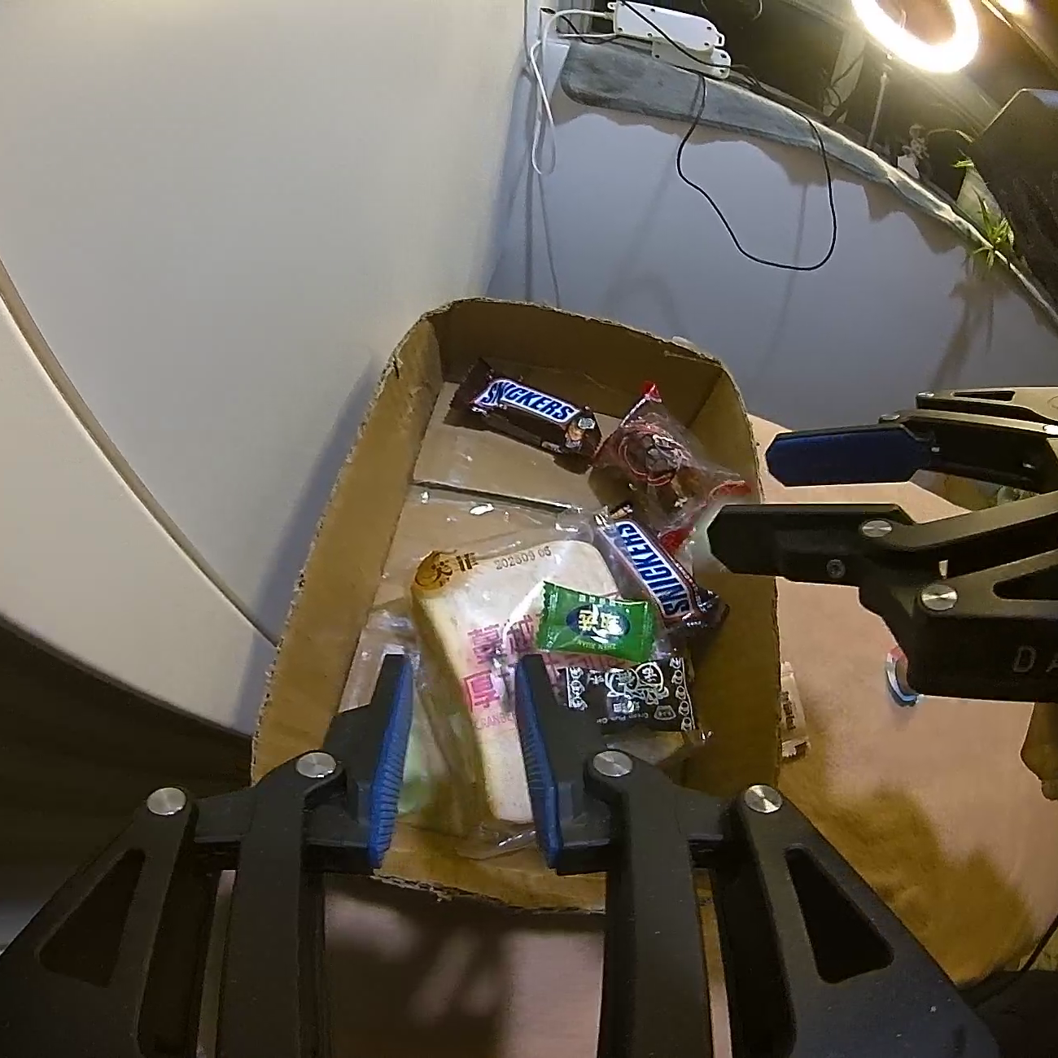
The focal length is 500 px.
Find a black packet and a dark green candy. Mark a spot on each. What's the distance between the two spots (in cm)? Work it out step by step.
Black packet: at (626, 688), depth ≈ 16.0 cm
Dark green candy: at (595, 622), depth ≈ 17.2 cm
Difference across the image ≈ 2.3 cm
Depth difference = 17.2 - 16.0 = 1.2 cm
Distance = sqrt(difference across the image^2 + depth difference^2) = sqrt(2.3^2 + 1.2^2) = 2.6 cm
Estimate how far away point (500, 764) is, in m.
0.155
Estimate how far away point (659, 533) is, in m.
0.223
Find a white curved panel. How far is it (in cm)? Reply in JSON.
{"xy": [146, 244], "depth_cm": 7.2}
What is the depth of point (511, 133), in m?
0.426
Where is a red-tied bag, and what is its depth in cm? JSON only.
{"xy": [653, 451], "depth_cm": 21.5}
